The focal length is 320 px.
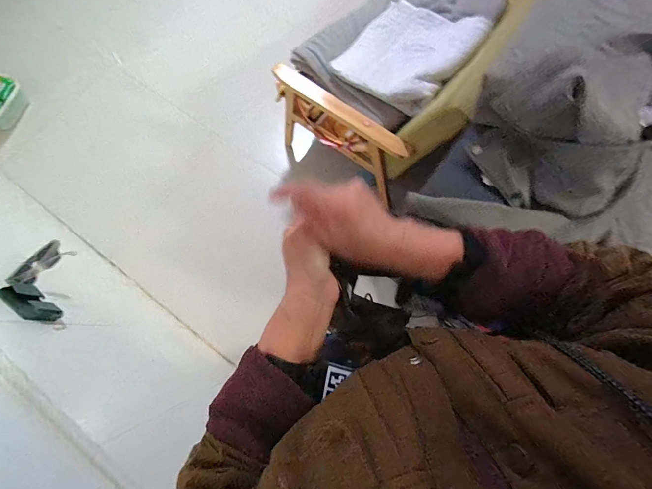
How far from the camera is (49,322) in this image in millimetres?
632

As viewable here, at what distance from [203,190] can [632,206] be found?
180.3 centimetres

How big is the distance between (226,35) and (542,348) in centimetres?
264.2

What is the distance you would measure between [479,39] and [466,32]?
0.062m

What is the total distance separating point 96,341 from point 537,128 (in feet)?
3.554

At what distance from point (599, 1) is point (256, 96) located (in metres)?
2.182

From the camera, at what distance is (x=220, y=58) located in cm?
228.8

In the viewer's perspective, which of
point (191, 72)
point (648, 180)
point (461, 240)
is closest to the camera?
point (461, 240)

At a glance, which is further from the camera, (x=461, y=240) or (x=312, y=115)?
(x=312, y=115)

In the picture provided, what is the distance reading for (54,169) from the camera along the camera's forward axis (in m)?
1.635

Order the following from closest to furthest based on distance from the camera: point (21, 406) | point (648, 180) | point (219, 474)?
point (219, 474), point (21, 406), point (648, 180)

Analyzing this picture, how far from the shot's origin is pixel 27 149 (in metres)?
1.565

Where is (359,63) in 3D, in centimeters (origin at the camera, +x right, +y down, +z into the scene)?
(11.4, -63.4, 113.4)

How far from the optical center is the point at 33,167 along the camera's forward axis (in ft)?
5.216

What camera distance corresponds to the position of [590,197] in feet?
2.687

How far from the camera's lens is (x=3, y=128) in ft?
4.882

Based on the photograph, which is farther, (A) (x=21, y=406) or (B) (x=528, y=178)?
(B) (x=528, y=178)

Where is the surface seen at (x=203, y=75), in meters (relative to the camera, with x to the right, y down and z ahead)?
(-0.893, -1.220, 2.278)

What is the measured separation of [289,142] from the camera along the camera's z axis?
1502 millimetres

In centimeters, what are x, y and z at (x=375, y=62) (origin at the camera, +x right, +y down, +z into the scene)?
(17.2, -64.5, 114.7)

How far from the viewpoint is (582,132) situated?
2.262 ft

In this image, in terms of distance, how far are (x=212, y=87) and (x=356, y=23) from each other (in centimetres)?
153.4

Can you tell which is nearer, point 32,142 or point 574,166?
point 574,166
